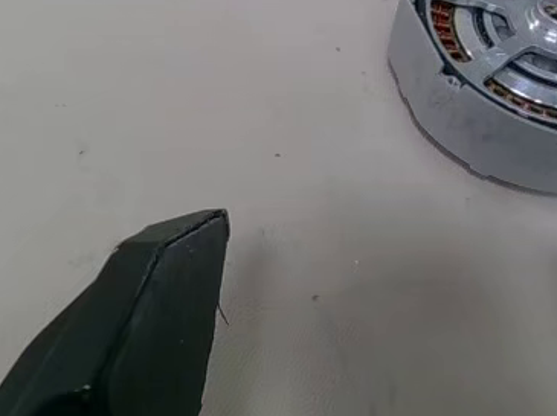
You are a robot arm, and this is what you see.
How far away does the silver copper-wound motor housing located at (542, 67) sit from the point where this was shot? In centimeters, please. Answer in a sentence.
Seen from the camera, the silver copper-wound motor housing located at (542, 67) lies at a depth of 15.0 centimetres.
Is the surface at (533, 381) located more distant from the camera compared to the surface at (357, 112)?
No.
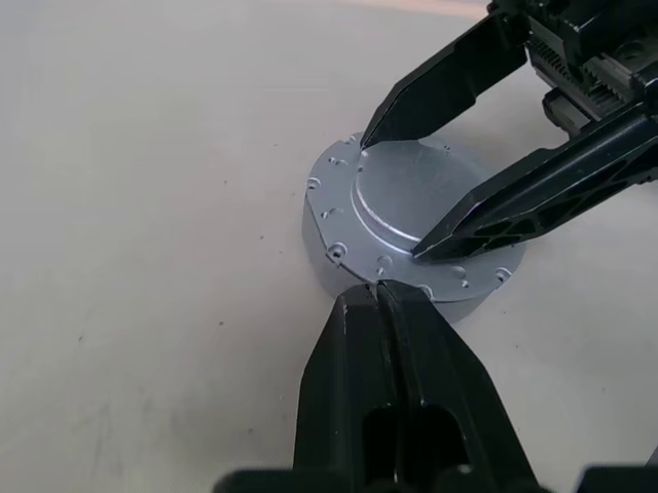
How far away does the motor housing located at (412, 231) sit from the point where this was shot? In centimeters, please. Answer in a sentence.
Seen from the camera, the motor housing located at (412, 231) lies at a depth of 14.5 centimetres.
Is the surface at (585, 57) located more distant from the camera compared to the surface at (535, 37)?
No.
